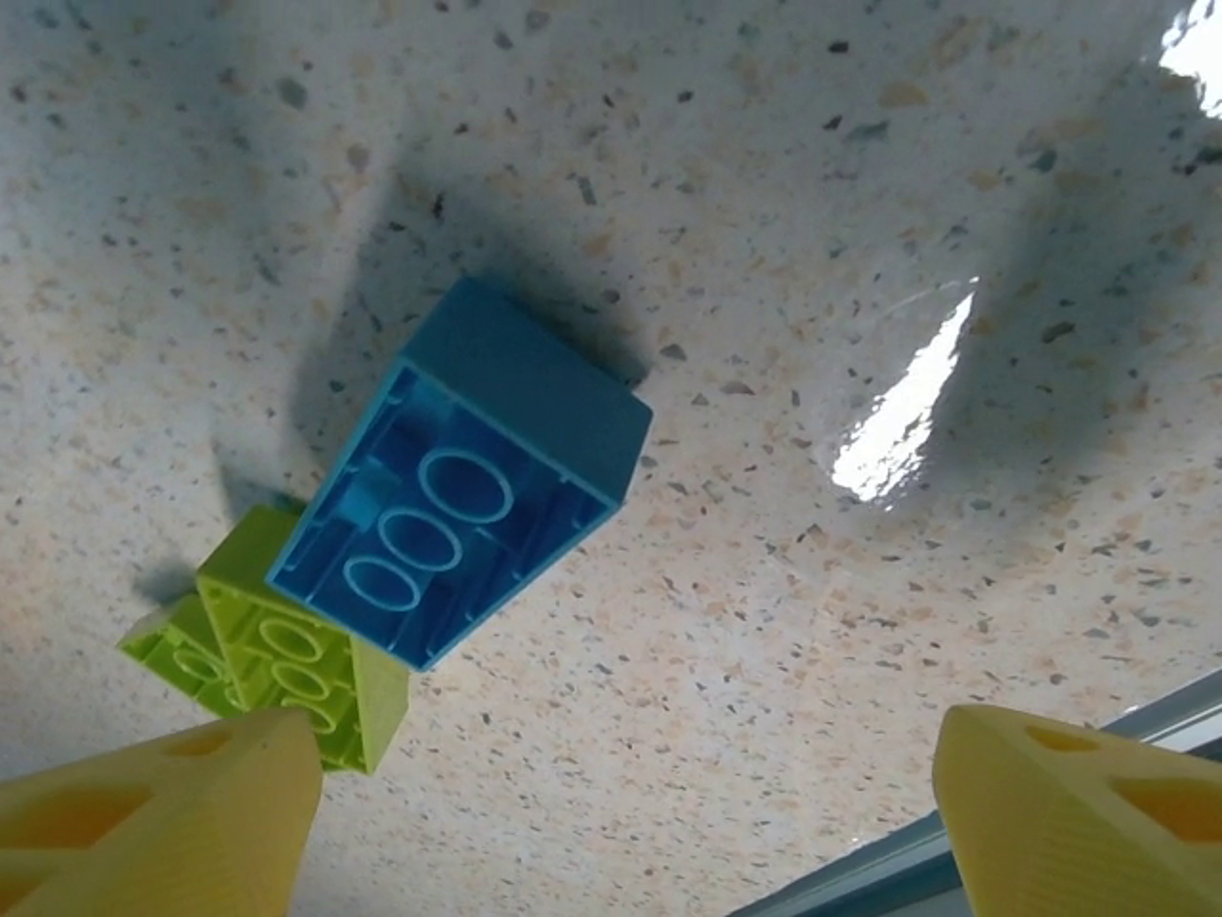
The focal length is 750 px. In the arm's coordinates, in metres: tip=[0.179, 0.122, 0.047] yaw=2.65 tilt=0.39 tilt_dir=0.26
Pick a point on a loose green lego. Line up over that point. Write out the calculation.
Loose green lego: pixel (287, 660)
Where the gripper would land: (693, 520)
Offset right in the picture ≈ -0.076 m
Offset up in the picture ≈ -0.040 m
Picture right, in the arm's axes = (cos(yaw), sin(yaw)) = (cos(2.65), sin(2.65)) = (-0.882, 0.472)
Picture up, in the arm's axes = (-sin(yaw), cos(yaw)) = (-0.472, -0.882)
Move = offset right × picture right + offset up × picture up = -0.076 × (-0.882, 0.472) + (-0.040) × (-0.472, -0.882) = (0.086, -0.001) m
New position = tip + move = (0.179, 0.122) + (0.086, -0.001) = (0.265, 0.121) m
Length of the move = √(0.086² + (-0.001)²) = 0.086 m
Lined up before moving (within 0.02 m)? 0.086 ≥ 0.02, so no
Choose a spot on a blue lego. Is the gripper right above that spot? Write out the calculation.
Blue lego: pixel (459, 501)
Where the gripper would land: (693, 520)
Offset right in the picture ≈ -0.029 m
Offset up in the picture ≈ 0.018 m
Picture right, in the arm's axes = (cos(yaw), sin(yaw)) = (cos(2.65), sin(2.65)) = (-0.882, 0.472)
Picture up, in the arm's axes = (-sin(yaw), cos(yaw)) = (-0.472, -0.882)
Move = offset right × picture right + offset up × picture up = -0.029 × (-0.882, 0.472) + 0.018 × (-0.472, -0.882) = (0.017, -0.030) m
New position = tip + move = (0.179, 0.122) + (0.017, -0.030) = (0.196, 0.092) m
Length of the move = √(0.017² + (-0.030)²) = 0.034 m
Lined up (within 0.02 m)? 0.034 ≥ 0.02, so no
